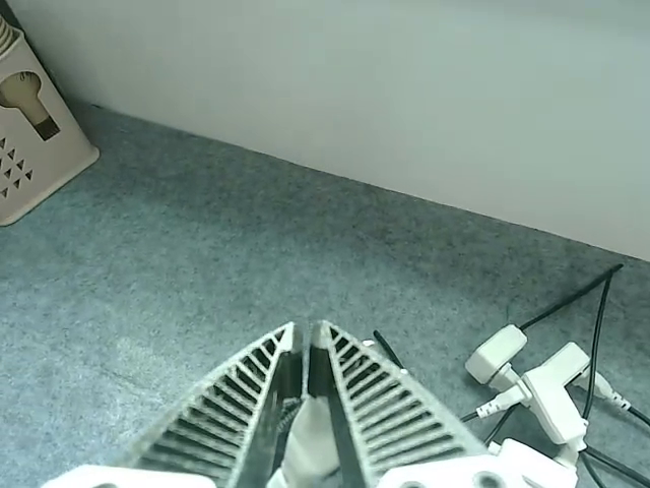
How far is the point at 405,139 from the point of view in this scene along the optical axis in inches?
20.19

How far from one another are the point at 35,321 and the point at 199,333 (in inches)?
7.69

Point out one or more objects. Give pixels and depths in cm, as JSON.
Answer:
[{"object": "pale wall", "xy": [406, 92], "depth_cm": 45.7}, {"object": "beige box", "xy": [30, 133], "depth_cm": 58.2}]

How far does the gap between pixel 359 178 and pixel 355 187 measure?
1.4 centimetres

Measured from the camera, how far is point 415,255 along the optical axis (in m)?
0.542

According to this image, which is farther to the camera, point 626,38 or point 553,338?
point 553,338

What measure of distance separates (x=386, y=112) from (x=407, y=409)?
0.432 m

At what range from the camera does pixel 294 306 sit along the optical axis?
52.0 centimetres

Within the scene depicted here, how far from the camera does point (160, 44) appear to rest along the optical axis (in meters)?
0.543

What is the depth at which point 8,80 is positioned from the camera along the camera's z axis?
0.531m

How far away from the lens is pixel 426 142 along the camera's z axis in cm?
50.5

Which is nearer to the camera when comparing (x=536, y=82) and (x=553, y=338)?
(x=536, y=82)

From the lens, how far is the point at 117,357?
501 millimetres

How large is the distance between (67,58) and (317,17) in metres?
0.421

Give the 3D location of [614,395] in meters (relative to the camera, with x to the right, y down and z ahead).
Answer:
(0.257, 0.140, 0.425)

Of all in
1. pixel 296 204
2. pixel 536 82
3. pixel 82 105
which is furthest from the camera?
pixel 82 105

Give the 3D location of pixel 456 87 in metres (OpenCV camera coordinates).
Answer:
(0.112, -0.147, 0.431)

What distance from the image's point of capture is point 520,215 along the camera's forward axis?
539 millimetres
